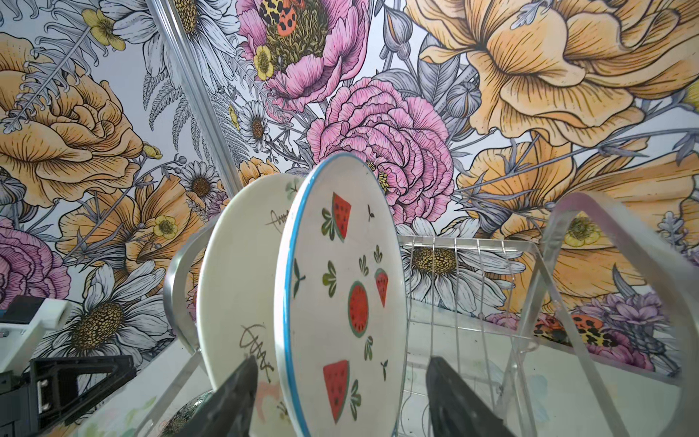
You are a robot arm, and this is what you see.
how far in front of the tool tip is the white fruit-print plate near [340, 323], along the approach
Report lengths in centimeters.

6.2 cm.

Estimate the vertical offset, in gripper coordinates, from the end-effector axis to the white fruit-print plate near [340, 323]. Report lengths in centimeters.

4.1 cm down.

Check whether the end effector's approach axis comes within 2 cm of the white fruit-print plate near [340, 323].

No.

